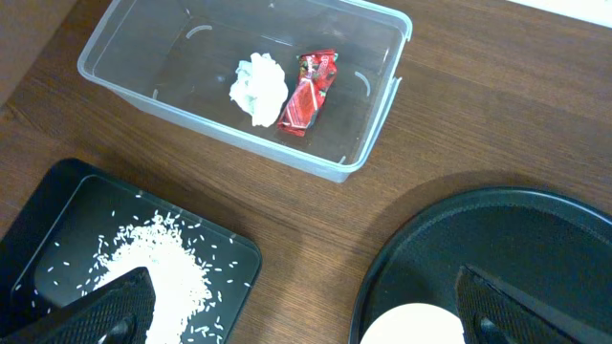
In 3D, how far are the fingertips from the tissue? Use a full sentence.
The tissue lies roughly 31.3 cm from the fingertips.
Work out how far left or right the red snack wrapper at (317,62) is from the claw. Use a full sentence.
I need to move sideways to line up with the red snack wrapper, and the move is 1.5 cm to the right.
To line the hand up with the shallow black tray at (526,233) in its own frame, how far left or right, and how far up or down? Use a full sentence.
In the end effector's frame, pointing the fingers straight at the shallow black tray at (526,233) calls for a shift of 25.2 cm to the right and 14.5 cm down.
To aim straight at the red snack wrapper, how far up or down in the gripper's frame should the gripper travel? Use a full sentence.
According to the wrist camera, the red snack wrapper sits relative to the claw's center line at 2.5 cm up.
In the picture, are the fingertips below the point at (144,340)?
No.
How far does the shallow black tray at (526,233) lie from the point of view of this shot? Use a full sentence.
From the look of it, the shallow black tray at (526,233) is 35.1 cm from the camera.
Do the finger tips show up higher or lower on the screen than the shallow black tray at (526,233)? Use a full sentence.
In the 2D image, the finger tips appear lower than the shallow black tray at (526,233).
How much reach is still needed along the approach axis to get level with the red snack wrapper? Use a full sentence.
The forward offset of the red snack wrapper from the gripper's fingertips along the gripper's pointing direction is 34.5 cm.
